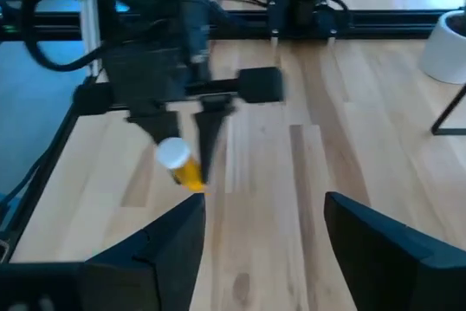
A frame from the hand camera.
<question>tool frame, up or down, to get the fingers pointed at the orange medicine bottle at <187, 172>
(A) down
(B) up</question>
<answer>A</answer>
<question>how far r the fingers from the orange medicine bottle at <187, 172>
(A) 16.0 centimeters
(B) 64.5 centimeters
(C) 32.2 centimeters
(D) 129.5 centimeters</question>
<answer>A</answer>
